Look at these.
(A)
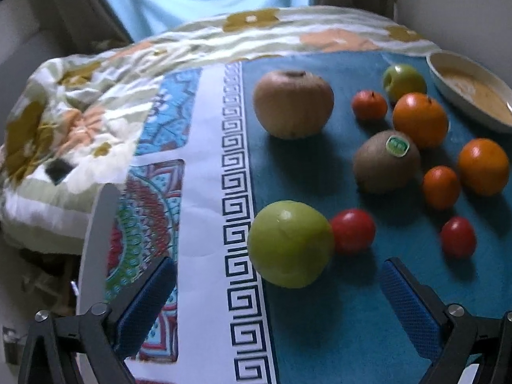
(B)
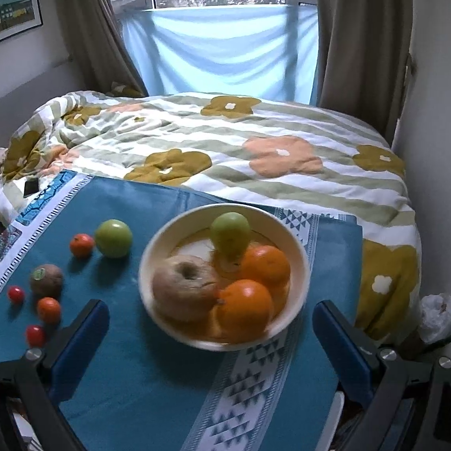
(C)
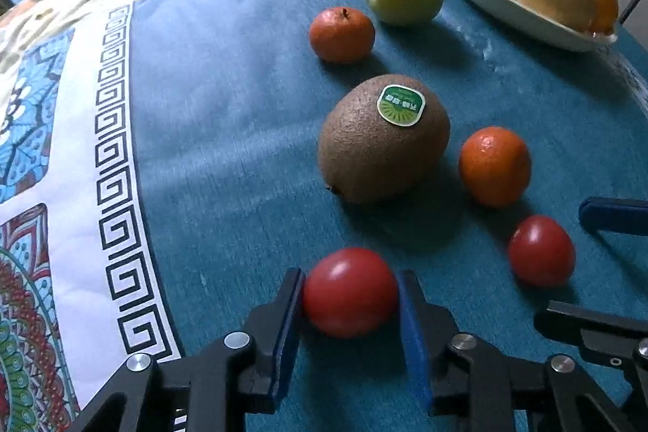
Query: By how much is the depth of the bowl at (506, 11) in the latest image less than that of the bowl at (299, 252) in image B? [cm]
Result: 6.6 centimetres
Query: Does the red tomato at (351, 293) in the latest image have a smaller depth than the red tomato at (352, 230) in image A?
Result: Yes
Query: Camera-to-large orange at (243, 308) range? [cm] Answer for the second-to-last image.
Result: 20.7 centimetres
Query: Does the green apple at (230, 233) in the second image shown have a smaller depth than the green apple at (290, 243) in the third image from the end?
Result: No
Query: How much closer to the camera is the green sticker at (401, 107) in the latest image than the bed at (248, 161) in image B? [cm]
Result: 63.8 centimetres
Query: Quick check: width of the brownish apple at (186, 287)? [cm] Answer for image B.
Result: 6.8 centimetres
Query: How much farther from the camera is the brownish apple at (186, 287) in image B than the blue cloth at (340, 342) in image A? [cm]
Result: 9.3 centimetres
